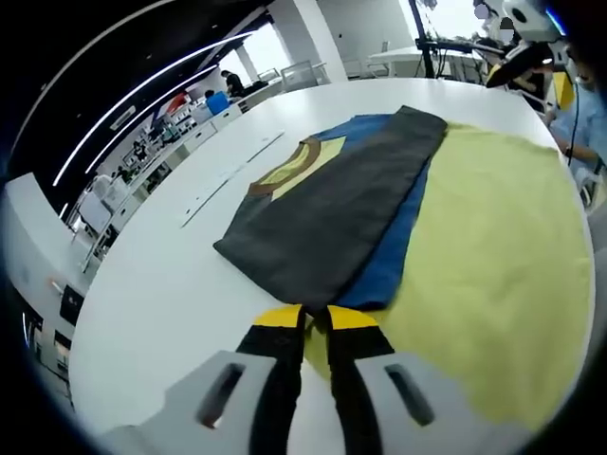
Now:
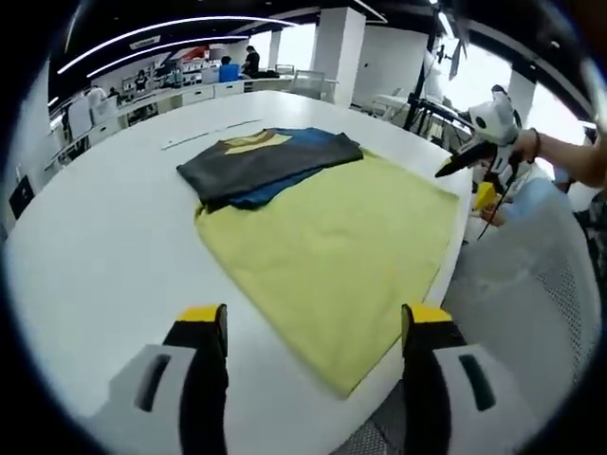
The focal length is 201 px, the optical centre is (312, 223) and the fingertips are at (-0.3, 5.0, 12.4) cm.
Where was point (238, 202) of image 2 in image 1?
[359, 305]
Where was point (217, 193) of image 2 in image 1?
[311, 289]
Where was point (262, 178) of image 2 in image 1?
[365, 232]
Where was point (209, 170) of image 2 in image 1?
[267, 236]
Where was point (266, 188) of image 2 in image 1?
[383, 250]
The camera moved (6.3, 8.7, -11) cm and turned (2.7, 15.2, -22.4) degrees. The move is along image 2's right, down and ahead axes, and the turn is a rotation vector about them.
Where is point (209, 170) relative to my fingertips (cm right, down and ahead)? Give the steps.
Match in image 1: (267, 236)
Lens distortion: too large to triangulate
Depth ≈ 28.5 cm
Right of the camera ≈ -16.6 cm
Down from the camera ≈ -8.7 cm
From the fingertips = (right, down, depth) − fingertips = (-16.6, -8.7, 28.5) − (-0.3, 5.0, 12.4) = (-16.3, -13.7, 16.1) cm
Between the fingers? no
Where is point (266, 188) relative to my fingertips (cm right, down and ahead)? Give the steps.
Match in image 1: (383, 250)
Lens distortion: small
Corrected for the turn = (383, 250) rotated by (-2.7, -15.2, 22.4) degrees = (312, 272)
Parallax in y = 272 − 188 = 84 px
Pixels from centre = 272 − 223 = 49 px
Depth = (focal length × move down − pixels from centre × move ahead) ÷ parallax = (201 × 8.7 − 49 × (-11)) ÷ 84 = (1748.7 − (-539)) ÷ 84 = 2287.7 ÷ 84 = 27.2 cm
Right of the camera ≈ -6.3 cm
Down from the camera ≈ -5.0 cm
From the fingertips = (right, down, depth) − fingertips = (-6.3, -5.0, 27.2) − (-0.3, 5.0, 12.4) = (-6.0, -10.0, 14.8) cm
Between the fingers? no
